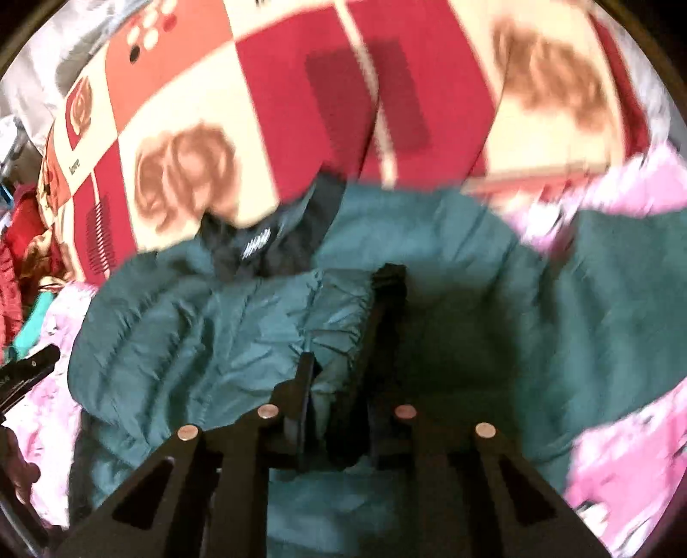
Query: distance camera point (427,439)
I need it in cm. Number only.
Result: 6.4
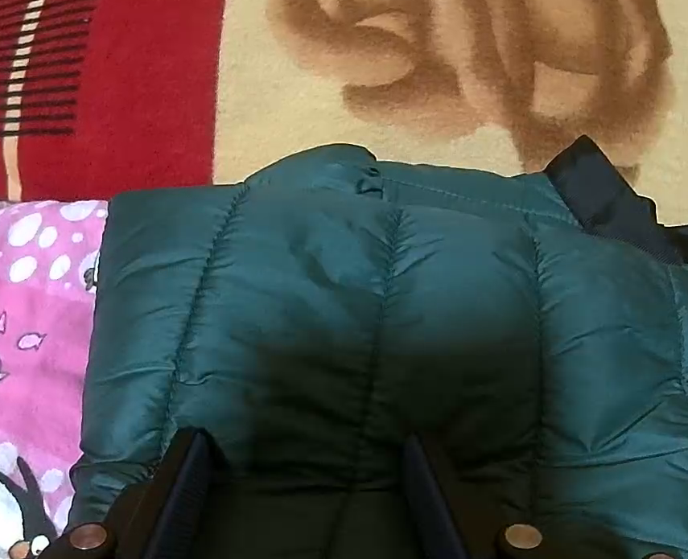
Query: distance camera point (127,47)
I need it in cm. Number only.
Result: 22.6
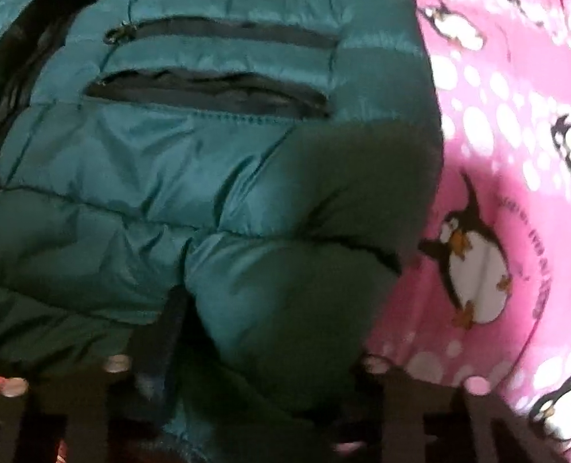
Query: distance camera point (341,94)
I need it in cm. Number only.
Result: 12.4
